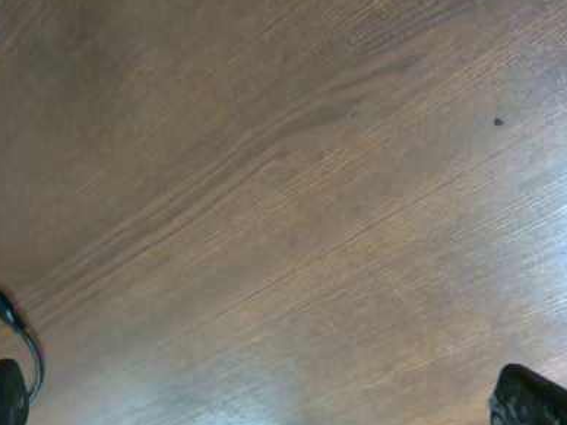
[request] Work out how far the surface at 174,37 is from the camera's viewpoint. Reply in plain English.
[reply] 307 mm from the camera.
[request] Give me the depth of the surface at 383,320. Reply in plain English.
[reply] Around 342 mm.
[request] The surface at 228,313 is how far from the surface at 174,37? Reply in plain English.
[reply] It comes to 202 mm.
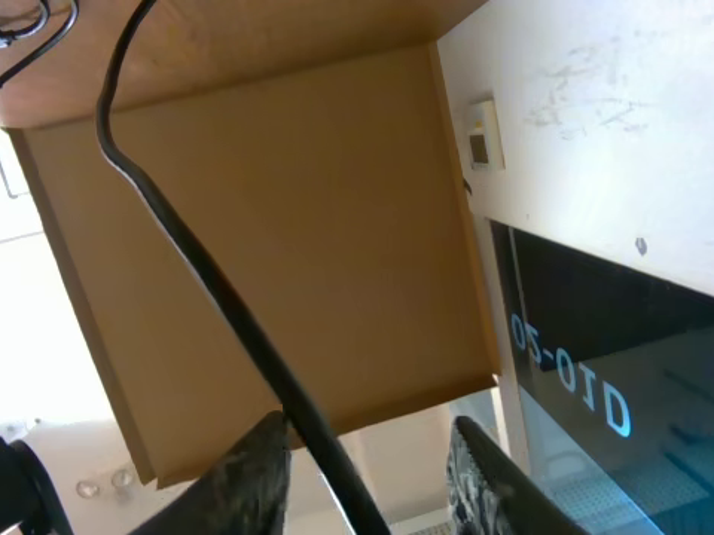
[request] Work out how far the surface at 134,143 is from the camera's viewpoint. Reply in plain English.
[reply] 923 mm from the camera.
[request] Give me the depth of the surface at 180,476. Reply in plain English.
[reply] Around 1063 mm.
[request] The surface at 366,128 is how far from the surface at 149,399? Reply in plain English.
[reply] It comes to 718 mm.
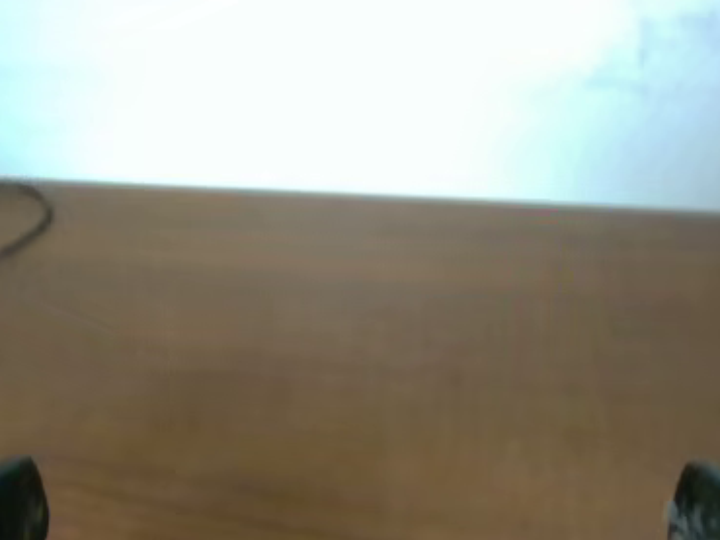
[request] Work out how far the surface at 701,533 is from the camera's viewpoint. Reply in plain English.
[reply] 87 mm from the camera.
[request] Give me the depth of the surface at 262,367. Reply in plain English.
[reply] Around 490 mm.
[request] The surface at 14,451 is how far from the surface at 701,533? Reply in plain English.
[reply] It comes to 458 mm.
